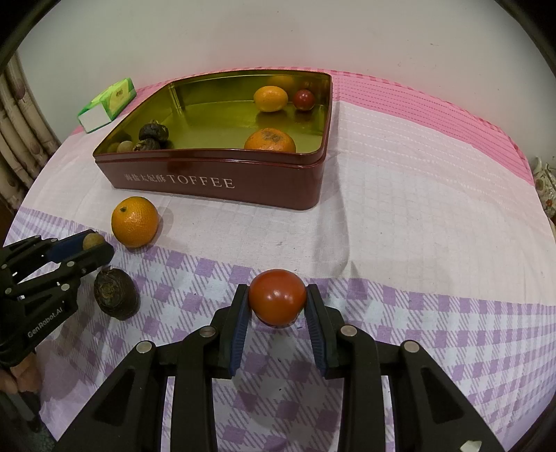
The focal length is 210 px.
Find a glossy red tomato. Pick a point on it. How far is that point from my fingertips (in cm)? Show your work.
Where the fingertips would meet: pixel (279, 295), depth ≈ 12.9 cm
Glossy red tomato: pixel (277, 292), depth ≈ 10.2 cm
Ahead = object depth − fingertip depth = 10.2 − 12.9 = -2.7 cm
Right of the fingertips ≈ -0.1 cm
Down from the fingertips ≈ -0.9 cm
Distance = √(ahead² + right² + down²) = √((-2.7)² + (-0.1)² + (-0.9)²) = 2.8 cm
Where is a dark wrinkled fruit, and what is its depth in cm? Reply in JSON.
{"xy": [114, 291], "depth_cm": 11.1}
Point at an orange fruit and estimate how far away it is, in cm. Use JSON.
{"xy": [136, 215], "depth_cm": 13.1}
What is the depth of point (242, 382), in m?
0.103
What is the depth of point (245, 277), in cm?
13.6
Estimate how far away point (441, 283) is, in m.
0.123
